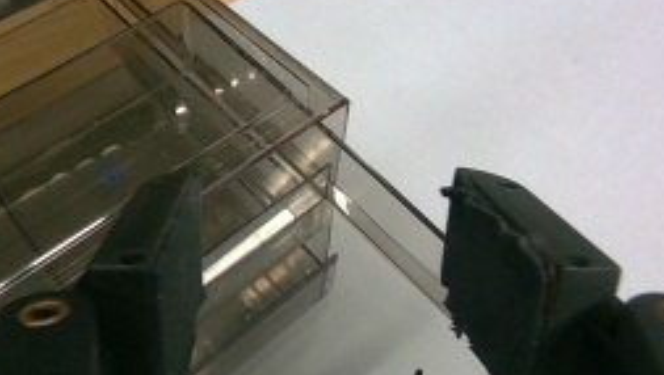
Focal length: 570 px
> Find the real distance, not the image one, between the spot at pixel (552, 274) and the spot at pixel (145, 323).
Approx. 55 millimeters
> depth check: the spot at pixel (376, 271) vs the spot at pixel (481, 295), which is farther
The spot at pixel (376, 271)
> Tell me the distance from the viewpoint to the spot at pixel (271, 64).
Approx. 151 millimeters
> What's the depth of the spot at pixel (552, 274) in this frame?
Approx. 79 millimeters
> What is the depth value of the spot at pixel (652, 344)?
Approx. 68 millimeters
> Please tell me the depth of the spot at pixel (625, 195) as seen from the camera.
Approx. 266 millimeters
